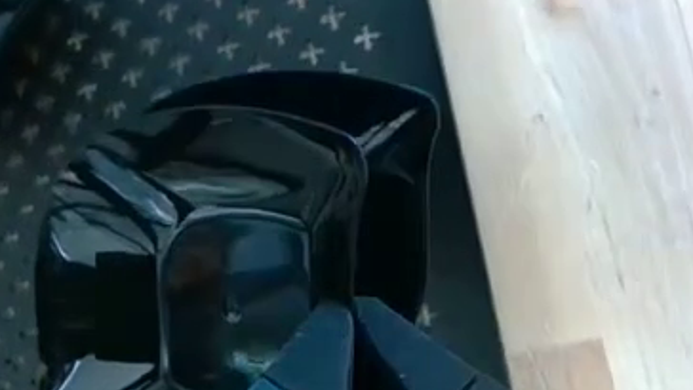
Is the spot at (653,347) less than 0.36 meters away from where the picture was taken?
Yes.
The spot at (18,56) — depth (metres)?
0.195
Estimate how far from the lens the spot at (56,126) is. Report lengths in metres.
0.194
